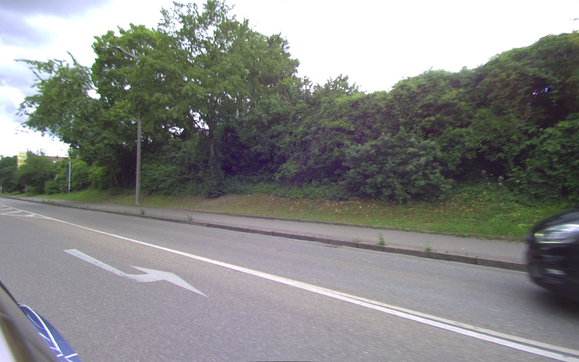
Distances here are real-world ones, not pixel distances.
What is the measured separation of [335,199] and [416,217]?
13.2 ft

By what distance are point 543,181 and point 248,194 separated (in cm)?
1336

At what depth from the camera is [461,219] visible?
960cm

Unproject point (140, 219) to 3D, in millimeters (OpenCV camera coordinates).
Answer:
(-7415, 1952, 15393)

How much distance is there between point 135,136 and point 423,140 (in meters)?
22.4

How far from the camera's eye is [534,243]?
7.33 meters

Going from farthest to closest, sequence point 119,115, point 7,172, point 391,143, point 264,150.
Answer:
point 7,172 → point 119,115 → point 264,150 → point 391,143

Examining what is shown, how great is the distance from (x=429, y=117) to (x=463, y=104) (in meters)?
1.23

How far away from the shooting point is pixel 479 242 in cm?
769

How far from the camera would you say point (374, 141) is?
13.0 m

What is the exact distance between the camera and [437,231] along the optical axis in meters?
8.93

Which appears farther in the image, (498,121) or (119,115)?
(119,115)

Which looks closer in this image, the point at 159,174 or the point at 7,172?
the point at 159,174

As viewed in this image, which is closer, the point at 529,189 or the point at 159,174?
the point at 529,189

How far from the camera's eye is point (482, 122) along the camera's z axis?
9925 mm

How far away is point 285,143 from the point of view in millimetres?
16807

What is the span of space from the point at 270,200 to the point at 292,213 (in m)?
2.66

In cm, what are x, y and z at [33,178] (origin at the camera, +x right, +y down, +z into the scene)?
(-3880, -23, 4648)

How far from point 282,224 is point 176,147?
55.6 feet

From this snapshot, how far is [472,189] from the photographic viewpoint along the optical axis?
10566 millimetres

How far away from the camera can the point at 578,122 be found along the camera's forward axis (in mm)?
8511

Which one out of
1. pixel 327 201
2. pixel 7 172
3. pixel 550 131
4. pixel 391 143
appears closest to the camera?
pixel 550 131

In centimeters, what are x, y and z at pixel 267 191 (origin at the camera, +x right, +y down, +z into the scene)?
(-103, 62, 1735)
